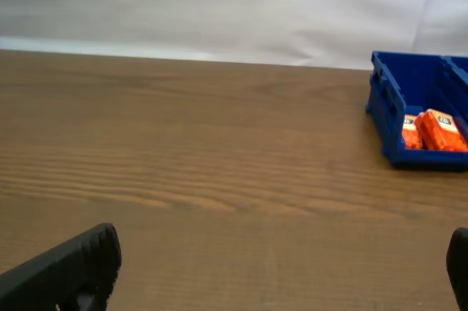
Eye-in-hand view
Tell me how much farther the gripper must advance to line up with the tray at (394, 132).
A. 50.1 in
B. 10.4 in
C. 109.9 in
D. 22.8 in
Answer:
B
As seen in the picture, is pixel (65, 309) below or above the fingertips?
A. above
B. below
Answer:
B
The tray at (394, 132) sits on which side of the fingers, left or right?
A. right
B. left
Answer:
A
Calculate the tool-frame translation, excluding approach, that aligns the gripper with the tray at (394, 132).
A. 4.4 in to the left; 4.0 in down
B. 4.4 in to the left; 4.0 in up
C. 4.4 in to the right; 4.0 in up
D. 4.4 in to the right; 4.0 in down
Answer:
D
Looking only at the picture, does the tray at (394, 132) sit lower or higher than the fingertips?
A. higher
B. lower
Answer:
A
